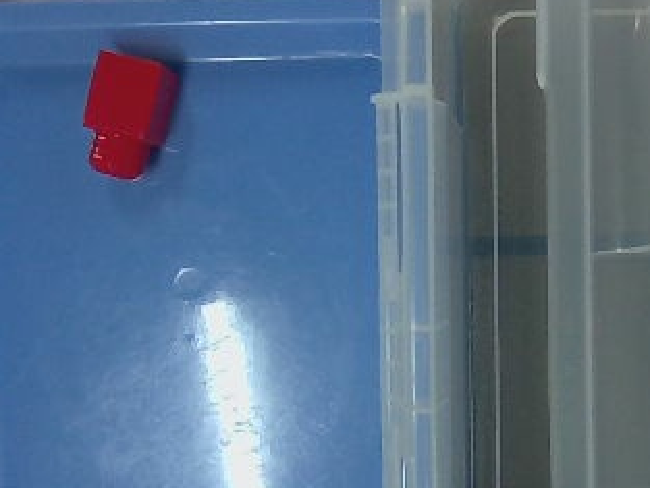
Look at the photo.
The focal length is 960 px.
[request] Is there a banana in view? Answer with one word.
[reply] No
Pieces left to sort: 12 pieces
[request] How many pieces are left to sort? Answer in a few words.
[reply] 12 pieces
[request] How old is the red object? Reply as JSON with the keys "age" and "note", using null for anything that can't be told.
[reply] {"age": null, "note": "The photo can't show how old it is."}
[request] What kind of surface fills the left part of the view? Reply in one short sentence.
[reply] It is a smooth, shiny blue surface.
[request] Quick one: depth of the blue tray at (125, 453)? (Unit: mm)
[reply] 506
